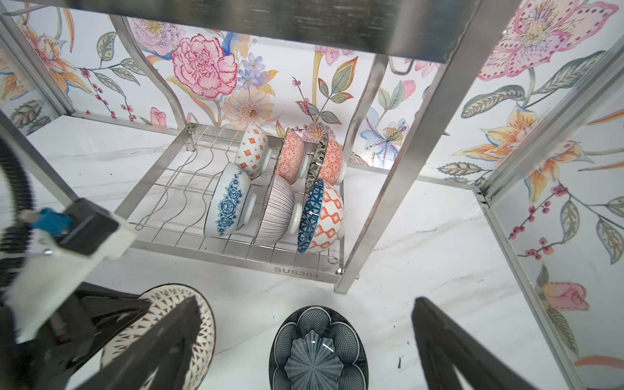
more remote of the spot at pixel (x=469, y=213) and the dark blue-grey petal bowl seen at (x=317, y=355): The spot at pixel (x=469, y=213)
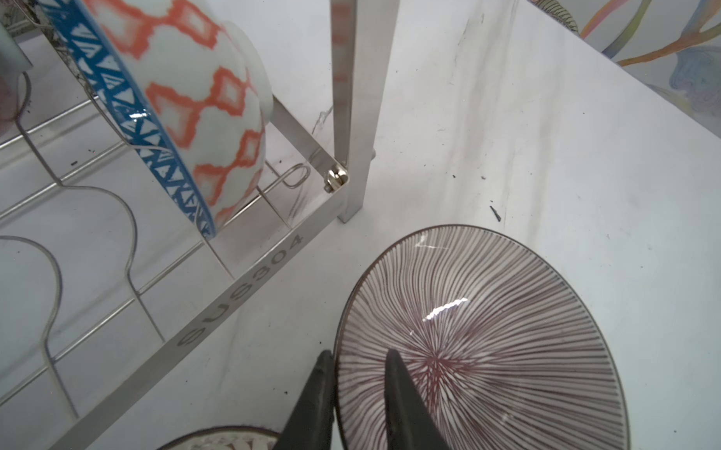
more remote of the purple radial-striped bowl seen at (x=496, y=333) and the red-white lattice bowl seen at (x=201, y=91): The purple radial-striped bowl
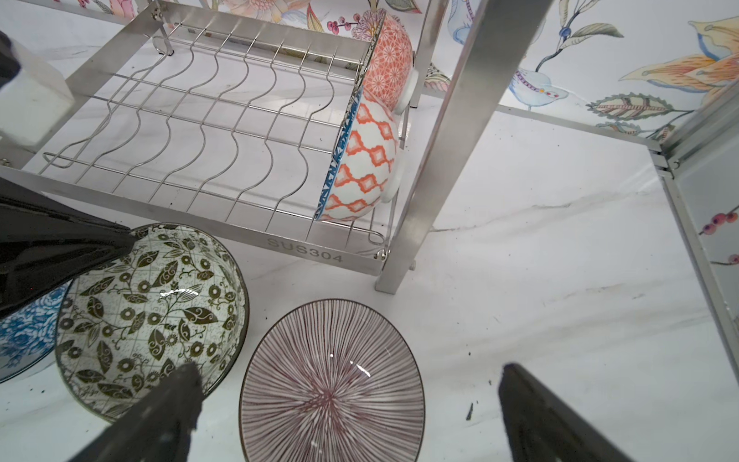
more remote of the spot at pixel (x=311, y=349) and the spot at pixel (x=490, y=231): The spot at pixel (x=490, y=231)
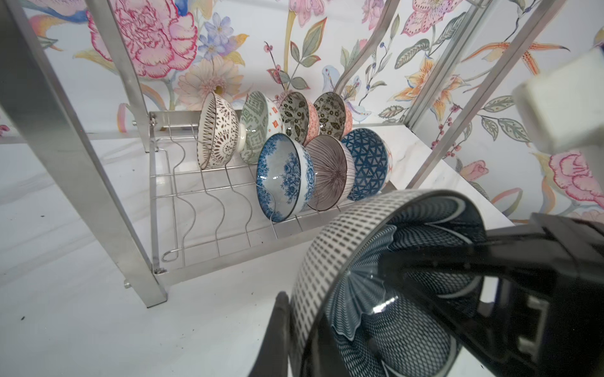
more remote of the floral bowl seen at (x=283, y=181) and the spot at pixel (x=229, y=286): The floral bowl seen at (x=283, y=181)
